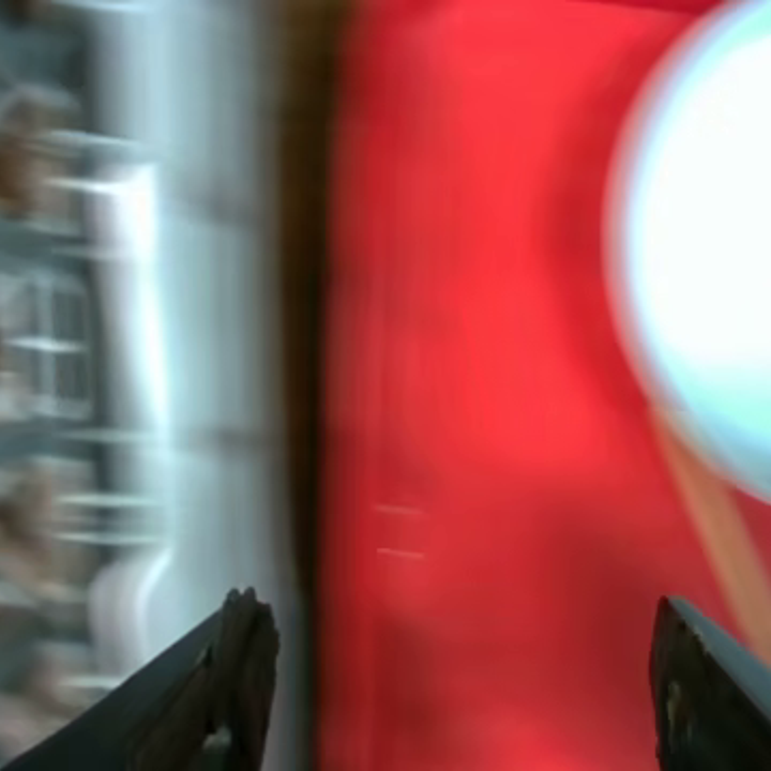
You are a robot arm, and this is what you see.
measured fingertip distance to the red tray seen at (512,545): 5.4 in
